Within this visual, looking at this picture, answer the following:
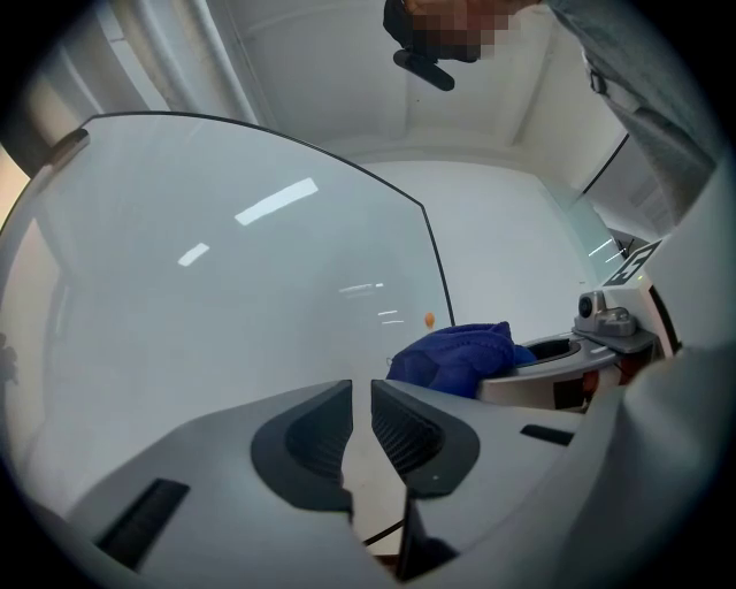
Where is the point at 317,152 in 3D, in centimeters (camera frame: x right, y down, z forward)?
(-13.0, -38.3, 38.1)

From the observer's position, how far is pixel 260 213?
0.244m

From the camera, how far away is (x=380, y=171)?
115.2 centimetres

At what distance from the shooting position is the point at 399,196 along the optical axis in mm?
544

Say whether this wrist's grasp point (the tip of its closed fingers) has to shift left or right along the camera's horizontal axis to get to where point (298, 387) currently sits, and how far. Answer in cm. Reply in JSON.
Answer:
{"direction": "left", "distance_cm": 9.6}

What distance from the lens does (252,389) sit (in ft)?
0.558

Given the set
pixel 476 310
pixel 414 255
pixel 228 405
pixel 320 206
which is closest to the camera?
pixel 228 405

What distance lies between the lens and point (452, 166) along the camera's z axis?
1.125 meters

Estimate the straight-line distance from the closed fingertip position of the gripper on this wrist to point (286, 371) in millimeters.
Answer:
149

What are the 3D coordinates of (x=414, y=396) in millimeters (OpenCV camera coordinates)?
(24, 52, 79)

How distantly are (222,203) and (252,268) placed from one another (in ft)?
0.426

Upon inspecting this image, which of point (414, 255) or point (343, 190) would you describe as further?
point (414, 255)

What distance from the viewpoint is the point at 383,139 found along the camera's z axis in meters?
1.511

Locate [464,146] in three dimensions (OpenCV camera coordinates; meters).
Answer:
(1.052, -1.601, 1.386)

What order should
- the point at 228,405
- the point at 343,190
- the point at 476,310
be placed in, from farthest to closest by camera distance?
the point at 476,310, the point at 343,190, the point at 228,405

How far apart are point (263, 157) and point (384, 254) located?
34.3 centimetres

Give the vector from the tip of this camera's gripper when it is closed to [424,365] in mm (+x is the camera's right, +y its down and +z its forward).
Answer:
(37, 1, 15)

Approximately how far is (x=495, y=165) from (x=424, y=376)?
1.981 m

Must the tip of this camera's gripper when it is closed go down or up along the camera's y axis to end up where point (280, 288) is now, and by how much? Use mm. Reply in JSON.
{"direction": "up", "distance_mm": 63}

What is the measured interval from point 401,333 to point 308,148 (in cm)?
51.2

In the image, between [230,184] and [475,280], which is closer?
[230,184]

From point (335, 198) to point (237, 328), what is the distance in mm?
320

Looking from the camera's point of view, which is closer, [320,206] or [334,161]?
[320,206]

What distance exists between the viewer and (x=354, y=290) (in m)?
0.302

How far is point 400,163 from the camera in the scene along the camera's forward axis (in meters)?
1.180

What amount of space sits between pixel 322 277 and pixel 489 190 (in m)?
1.412

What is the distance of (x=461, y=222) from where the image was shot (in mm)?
907
